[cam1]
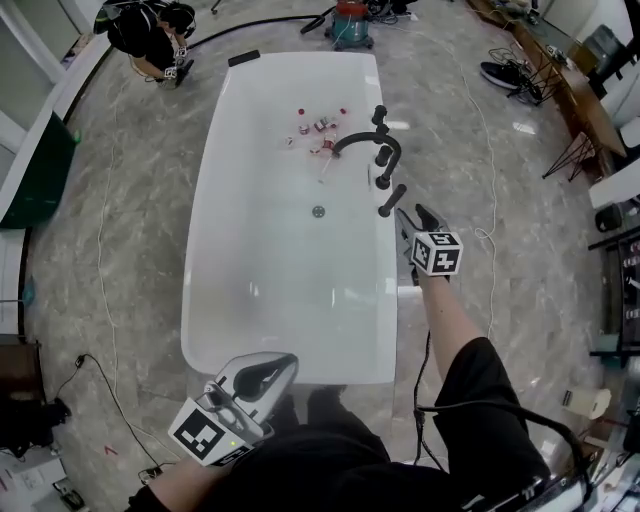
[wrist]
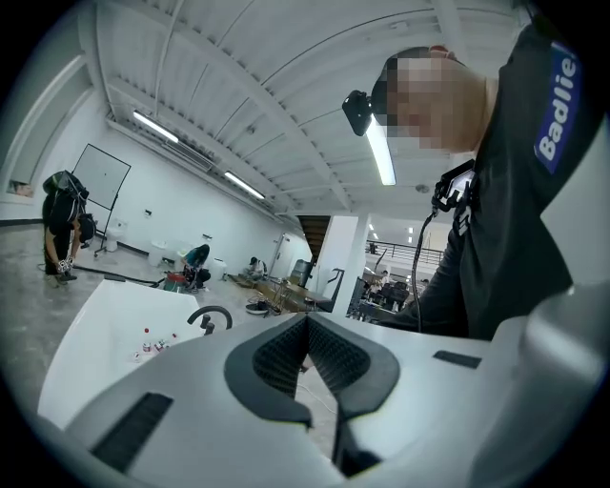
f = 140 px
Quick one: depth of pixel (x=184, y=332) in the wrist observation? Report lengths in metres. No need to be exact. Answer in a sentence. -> Pixel (x=184, y=332) in the wrist observation sits about 0.8 m away.
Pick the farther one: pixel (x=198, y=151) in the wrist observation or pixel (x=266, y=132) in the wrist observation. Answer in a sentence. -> Pixel (x=198, y=151) in the wrist observation, it's more distant.
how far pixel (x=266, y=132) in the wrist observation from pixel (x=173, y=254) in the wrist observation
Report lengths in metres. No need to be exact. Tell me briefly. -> Approximately 4.0 m.
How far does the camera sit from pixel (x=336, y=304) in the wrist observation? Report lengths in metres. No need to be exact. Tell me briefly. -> Looks like 2.9 m.
